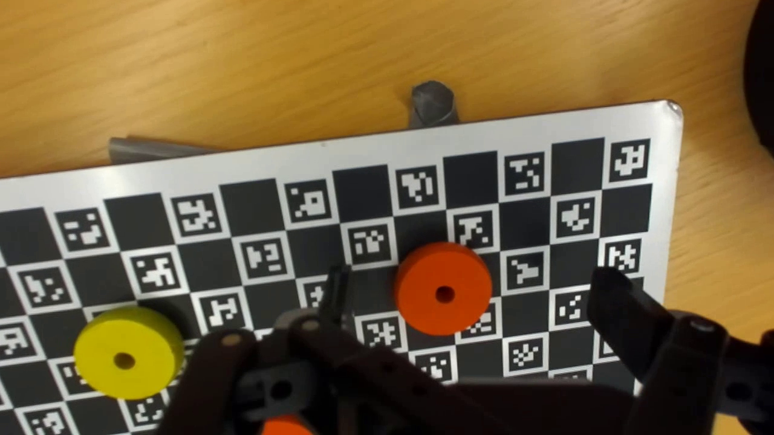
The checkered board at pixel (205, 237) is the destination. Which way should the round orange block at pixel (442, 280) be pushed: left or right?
left

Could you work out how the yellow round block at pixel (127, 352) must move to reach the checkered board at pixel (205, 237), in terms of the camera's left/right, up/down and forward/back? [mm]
29 to the right / 42 up / 1 back

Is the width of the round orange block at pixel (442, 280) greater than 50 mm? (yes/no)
no

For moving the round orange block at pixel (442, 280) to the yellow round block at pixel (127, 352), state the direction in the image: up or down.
down

